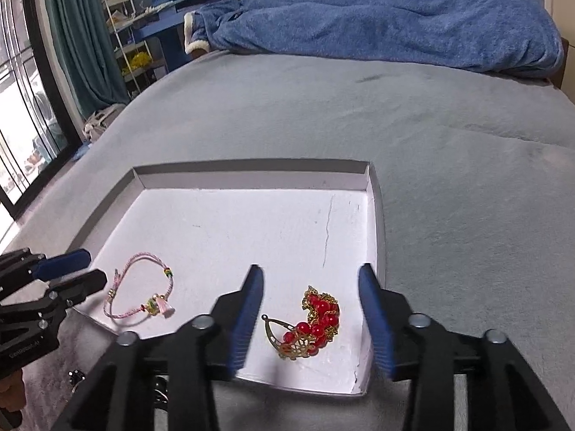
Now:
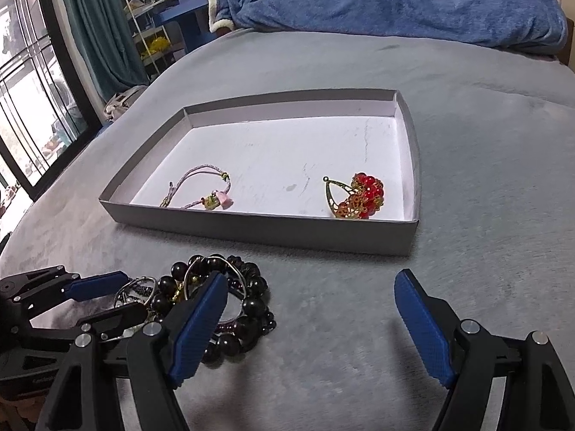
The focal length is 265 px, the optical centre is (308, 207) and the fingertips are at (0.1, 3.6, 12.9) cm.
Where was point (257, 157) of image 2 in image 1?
[202, 247]
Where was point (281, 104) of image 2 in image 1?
[235, 173]
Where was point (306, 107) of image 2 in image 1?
[264, 177]
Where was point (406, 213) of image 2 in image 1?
[358, 366]
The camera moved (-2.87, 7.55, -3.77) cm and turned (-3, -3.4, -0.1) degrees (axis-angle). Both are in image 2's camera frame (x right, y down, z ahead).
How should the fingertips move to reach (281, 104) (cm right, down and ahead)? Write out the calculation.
Same point in image 1: (235, 173)
Lens distortion: too large to triangulate
Depth by eye ≈ 30.3 cm
Right of the camera ≈ -3.3 cm
Down from the camera ≈ -12.6 cm
From the fingertips = (right, down, depth) − fingertips = (-3.3, -12.6, 30.3) − (0.1, 3.6, 12.9) = (-3.4, -16.2, 17.4) cm
Between the fingers? no
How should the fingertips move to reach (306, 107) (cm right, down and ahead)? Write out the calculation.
Same point in image 1: (264, 177)
Lens distortion: too large to triangulate
Depth by eye ≈ 29.9 cm
Right of the camera ≈ -0.2 cm
Down from the camera ≈ -12.0 cm
From the fingertips = (right, down, depth) − fingertips = (-0.2, -12.0, 29.9) − (0.1, 3.6, 12.9) = (-0.3, -15.6, 17.0) cm
Between the fingers? no
